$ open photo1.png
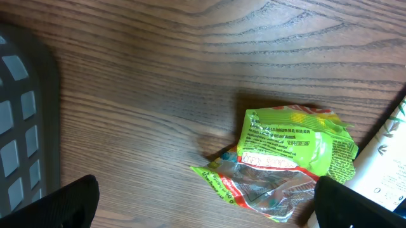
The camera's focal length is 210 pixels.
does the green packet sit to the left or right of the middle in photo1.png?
right

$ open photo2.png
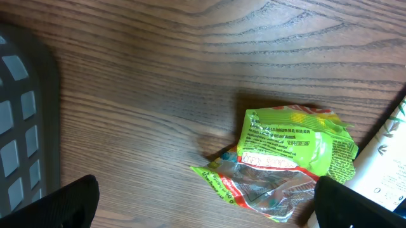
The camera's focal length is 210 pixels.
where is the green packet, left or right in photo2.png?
right

